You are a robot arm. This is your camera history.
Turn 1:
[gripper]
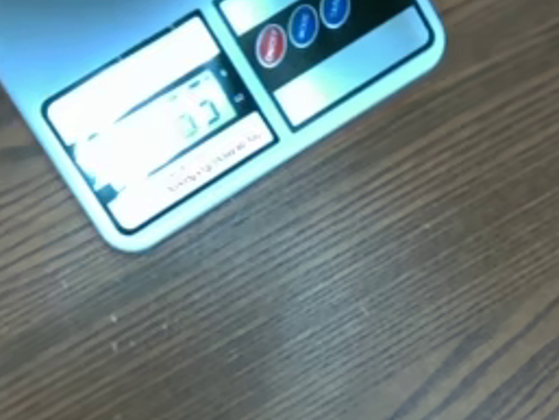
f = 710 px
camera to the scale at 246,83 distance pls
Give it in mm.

~268 millimetres

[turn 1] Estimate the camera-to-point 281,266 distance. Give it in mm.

~279 millimetres

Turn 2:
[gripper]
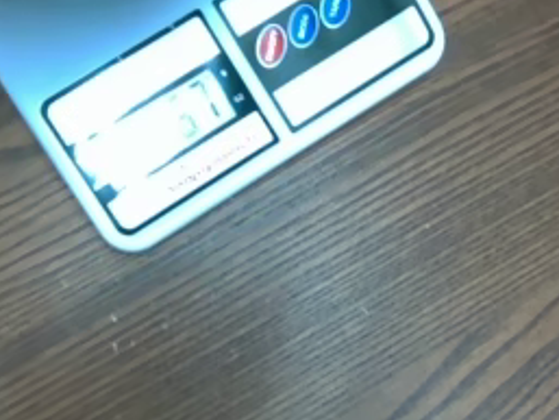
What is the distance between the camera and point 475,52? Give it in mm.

~297 millimetres

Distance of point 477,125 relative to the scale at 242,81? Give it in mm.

~99 millimetres

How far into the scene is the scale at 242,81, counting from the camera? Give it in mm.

~267 millimetres

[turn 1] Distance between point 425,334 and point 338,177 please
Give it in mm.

~72 millimetres

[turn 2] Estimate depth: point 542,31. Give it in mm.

~301 millimetres

